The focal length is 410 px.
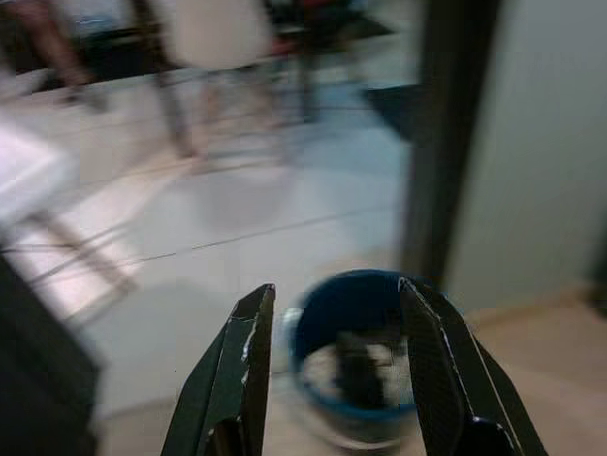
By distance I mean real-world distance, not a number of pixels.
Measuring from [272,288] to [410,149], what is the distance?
0.75 metres

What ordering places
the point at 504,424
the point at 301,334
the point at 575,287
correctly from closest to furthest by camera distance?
the point at 504,424, the point at 301,334, the point at 575,287

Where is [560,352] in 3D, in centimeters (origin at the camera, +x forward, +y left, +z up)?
(89.1, -56.5, -27.4)

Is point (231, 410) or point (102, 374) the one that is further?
point (102, 374)

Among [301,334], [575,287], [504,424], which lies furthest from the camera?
[575,287]

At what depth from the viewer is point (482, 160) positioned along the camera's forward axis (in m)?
0.64

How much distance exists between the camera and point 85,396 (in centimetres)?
88.2

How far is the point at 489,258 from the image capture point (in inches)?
32.00

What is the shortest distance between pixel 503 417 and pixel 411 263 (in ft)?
2.81

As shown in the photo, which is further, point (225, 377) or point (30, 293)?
point (30, 293)

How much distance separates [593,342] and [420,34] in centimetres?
76.7

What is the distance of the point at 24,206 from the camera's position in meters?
0.85

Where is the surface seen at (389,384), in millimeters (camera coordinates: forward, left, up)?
(733, -154, -281)

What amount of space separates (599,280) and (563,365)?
0.724 feet

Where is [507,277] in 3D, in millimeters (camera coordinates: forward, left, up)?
(860, -432, -105)

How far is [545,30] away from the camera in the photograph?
0.51 m

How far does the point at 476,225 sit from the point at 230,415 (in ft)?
2.51

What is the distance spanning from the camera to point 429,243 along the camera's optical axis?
2.652ft

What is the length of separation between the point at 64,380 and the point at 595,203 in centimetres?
109.9

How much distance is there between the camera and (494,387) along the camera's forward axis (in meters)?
0.07

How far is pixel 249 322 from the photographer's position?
0.09 meters

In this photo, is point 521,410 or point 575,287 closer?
point 521,410

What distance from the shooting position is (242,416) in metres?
0.07
